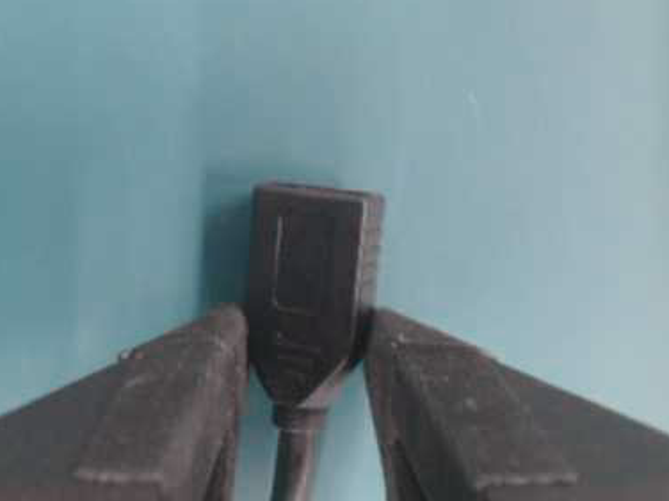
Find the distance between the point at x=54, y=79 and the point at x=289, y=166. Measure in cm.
3.1

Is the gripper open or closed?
The gripper is closed around a black plug-like object.

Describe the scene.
Two dark gripper fingers reach in from the bottom corners and hold a black, boxy connector-like piece between them. A dark cable-like stem runs down from it. The background is a plain blue-green surface that gets paler toward the right.

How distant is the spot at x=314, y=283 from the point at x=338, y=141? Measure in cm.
2.1

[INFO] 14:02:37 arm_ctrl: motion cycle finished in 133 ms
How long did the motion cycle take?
The motion cycle took 133 ms.

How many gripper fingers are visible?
Two fingers

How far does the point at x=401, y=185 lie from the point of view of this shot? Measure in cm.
14.5

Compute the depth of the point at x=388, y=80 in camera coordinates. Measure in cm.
14.3

